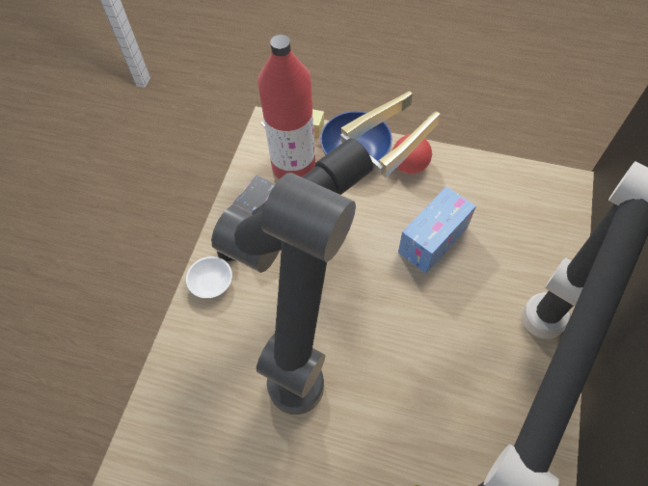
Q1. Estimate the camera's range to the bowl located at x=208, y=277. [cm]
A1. It's 102 cm away.

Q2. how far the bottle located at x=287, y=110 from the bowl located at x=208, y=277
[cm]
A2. Somewhere around 33 cm.

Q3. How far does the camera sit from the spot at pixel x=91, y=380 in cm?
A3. Its depth is about 180 cm.

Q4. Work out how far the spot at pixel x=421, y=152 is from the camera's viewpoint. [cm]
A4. 107 cm or so.

